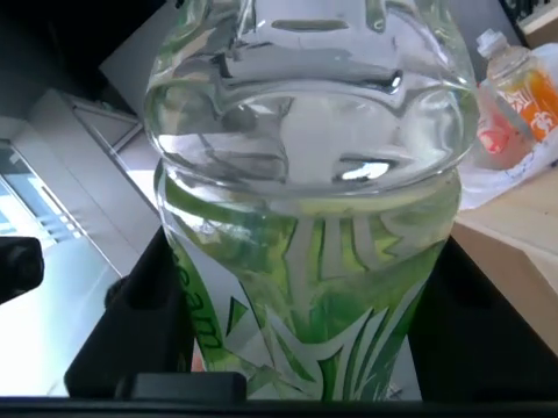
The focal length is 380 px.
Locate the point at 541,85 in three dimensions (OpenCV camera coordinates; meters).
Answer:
(0.421, -0.199, 0.618)

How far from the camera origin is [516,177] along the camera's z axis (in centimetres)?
62.1

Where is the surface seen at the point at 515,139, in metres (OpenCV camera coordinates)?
(0.435, -0.128, 0.708)

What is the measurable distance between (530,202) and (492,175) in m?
0.143

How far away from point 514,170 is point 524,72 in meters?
0.158

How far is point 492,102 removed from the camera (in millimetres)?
717

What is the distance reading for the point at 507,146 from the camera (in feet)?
2.350

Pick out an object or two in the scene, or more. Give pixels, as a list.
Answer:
- bottle [303, 174]

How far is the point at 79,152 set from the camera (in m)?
2.770

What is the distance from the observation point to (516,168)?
2.043 feet

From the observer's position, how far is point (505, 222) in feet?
1.785

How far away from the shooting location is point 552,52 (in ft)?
2.108

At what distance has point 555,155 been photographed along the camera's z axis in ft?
1.942
